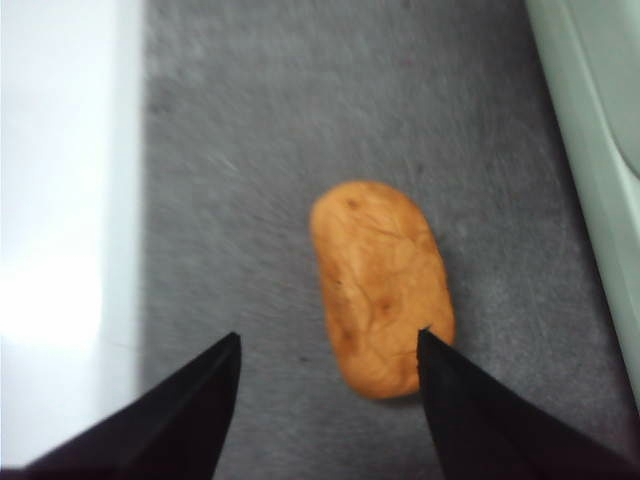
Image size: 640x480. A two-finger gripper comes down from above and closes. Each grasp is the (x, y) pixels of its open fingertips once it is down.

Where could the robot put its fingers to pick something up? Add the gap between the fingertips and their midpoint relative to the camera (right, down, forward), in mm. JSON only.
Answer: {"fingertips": [[294, 301], [454, 276]], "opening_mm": 73, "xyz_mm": [21, 22, 200]}

